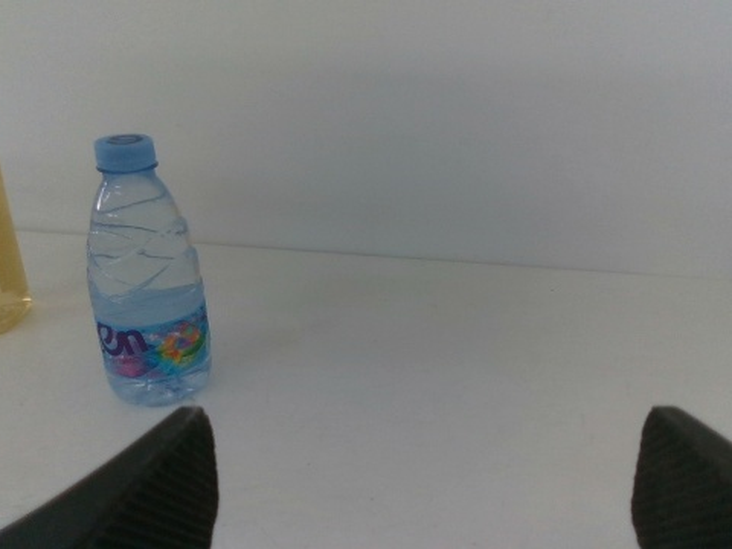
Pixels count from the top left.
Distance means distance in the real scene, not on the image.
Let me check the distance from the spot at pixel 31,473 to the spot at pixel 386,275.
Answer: 33.4 centimetres
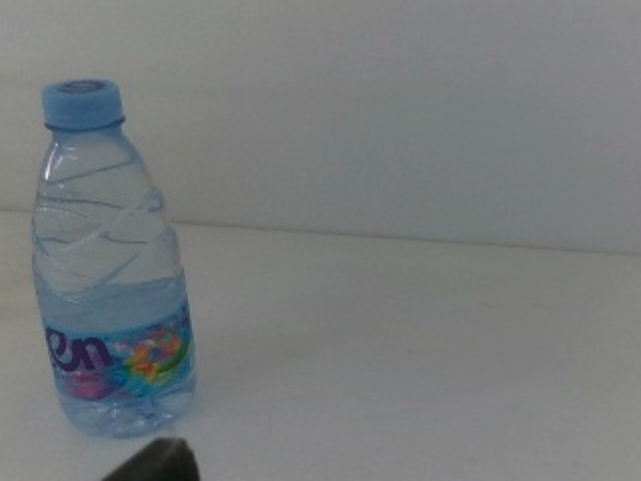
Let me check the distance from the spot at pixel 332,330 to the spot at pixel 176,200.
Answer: 21.2 centimetres
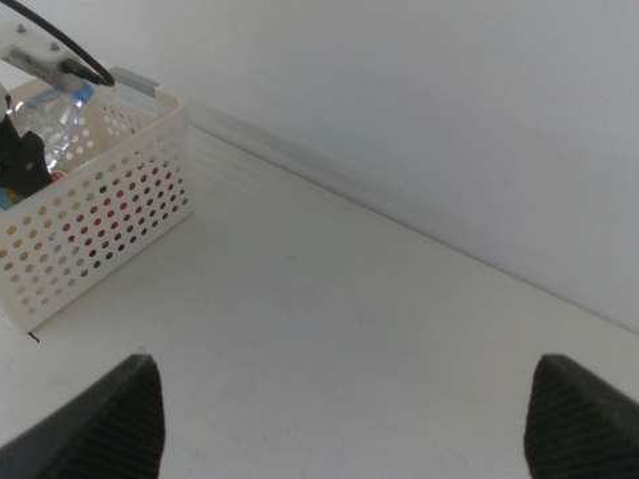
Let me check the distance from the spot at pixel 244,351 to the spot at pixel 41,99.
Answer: 30.0 centimetres
